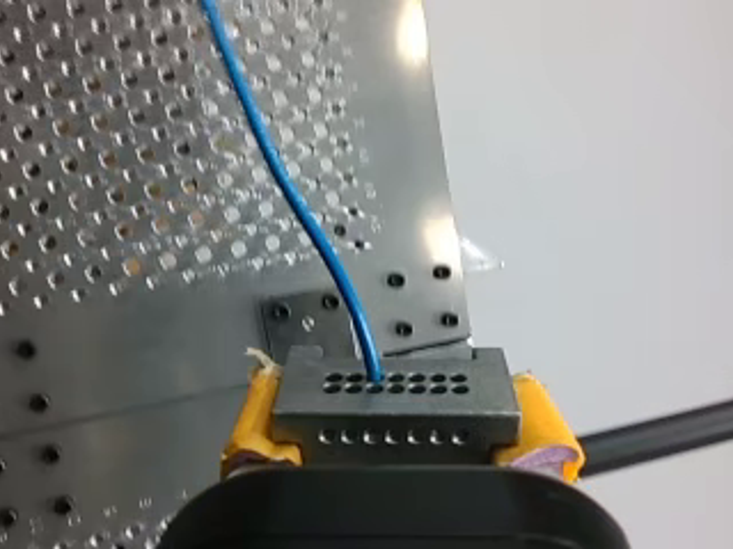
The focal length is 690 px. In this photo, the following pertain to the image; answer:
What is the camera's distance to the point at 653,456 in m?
0.479

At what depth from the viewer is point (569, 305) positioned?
443 mm

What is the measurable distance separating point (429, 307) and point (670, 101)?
0.206 metres

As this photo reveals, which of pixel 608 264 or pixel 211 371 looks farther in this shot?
pixel 608 264

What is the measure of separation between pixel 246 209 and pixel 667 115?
27.5 cm

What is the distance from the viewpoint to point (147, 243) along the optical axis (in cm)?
39.5

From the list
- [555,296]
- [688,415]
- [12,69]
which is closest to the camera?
[12,69]

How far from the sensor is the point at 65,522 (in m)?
0.395

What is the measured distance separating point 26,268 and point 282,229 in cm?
14.1

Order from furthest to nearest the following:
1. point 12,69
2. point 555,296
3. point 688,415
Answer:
point 688,415, point 555,296, point 12,69

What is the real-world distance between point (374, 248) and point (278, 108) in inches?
3.86

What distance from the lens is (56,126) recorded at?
0.386m

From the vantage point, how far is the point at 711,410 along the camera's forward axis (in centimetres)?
50.1

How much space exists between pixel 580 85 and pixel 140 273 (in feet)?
0.950

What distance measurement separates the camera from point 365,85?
40.9 centimetres

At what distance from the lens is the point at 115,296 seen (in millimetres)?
393

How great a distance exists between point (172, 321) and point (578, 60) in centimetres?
29.3

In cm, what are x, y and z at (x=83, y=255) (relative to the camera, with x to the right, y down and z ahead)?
(-15.7, -1.1, 38.9)

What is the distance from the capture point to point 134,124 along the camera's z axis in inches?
15.35

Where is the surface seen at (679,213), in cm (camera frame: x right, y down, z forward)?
(20.6, -4.0, 45.1)

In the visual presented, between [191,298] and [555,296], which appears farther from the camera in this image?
[555,296]

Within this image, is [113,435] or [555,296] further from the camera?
[555,296]

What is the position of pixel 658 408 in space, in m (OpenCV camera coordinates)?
(0.196, 0.090, 0.456)
